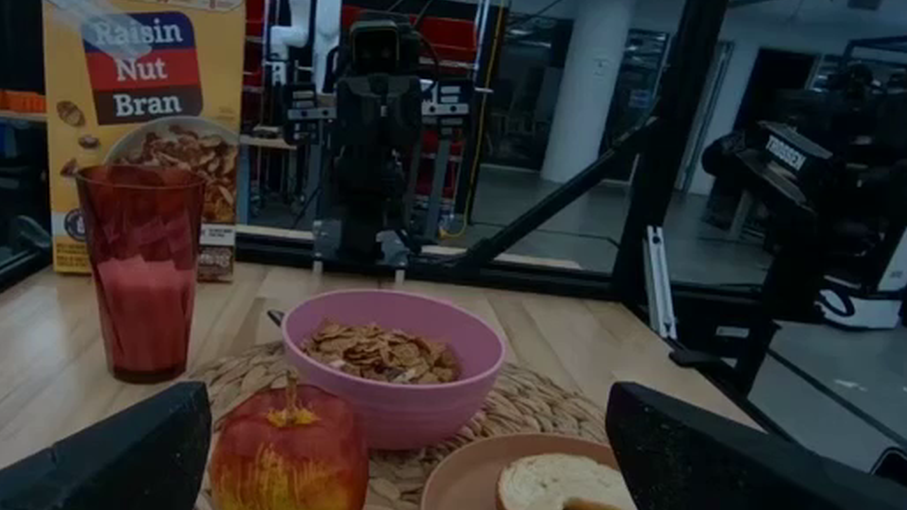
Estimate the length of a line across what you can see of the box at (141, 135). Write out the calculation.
True size ≈ 19.6 cm
Edge pixels: (50, 135), (239, 135)
Size in the image = 239 - 50 = 189 px
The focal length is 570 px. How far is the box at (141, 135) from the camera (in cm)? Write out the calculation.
Depth = focal length · true size / size in the image = 570 · 19.6 / 189 = 59.1 cm
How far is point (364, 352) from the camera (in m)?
0.386
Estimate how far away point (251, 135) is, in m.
2.945
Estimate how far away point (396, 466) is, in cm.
36.5
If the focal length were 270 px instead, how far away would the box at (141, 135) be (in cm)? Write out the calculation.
Depth = focal length · true size / size in the image = 270 · 19.6 / 189 = 28.0 cm
